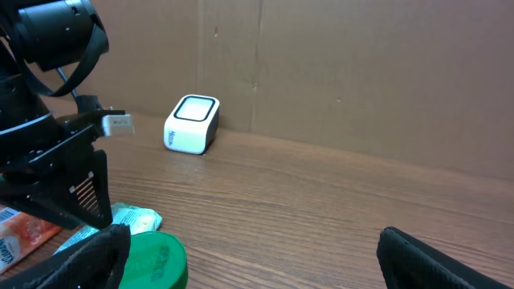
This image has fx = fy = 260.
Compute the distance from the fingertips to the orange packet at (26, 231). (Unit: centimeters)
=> 31.7 centimetres
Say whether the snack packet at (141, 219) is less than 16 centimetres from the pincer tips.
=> No
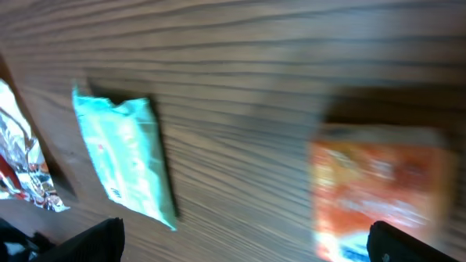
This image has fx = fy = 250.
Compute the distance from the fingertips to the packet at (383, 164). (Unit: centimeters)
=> 6.1 centimetres
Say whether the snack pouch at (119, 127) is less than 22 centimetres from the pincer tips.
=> Yes
